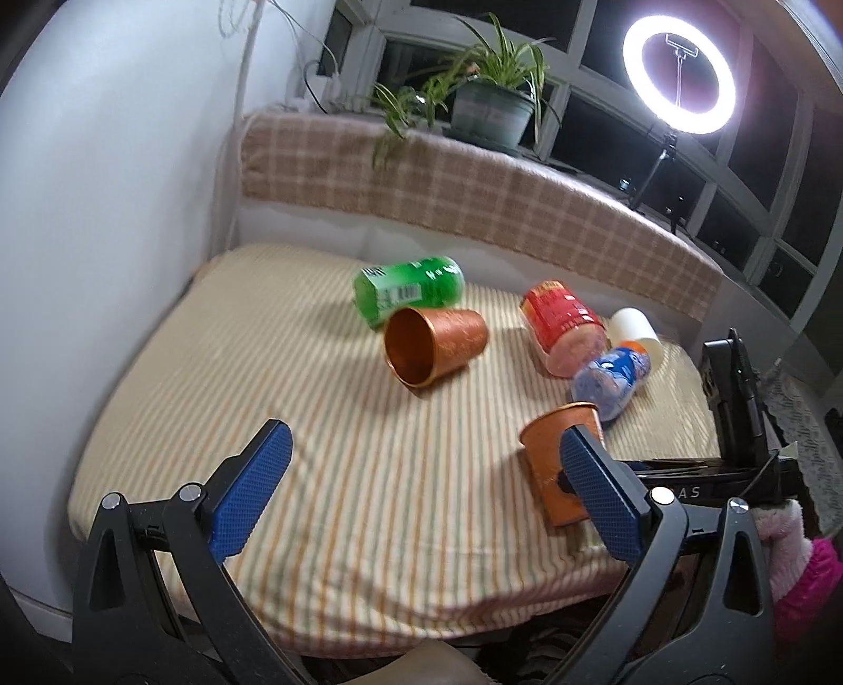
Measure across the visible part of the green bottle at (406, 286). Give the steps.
Real size ~ 12.9 cm
Endpoints: (354, 304), (461, 269)
Apparent size = sqrt((461 - 354)**2 + (304 - 269)**2) = 113 px
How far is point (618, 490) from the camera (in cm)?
6.8
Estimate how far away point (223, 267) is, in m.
0.38
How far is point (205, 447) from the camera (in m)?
0.19
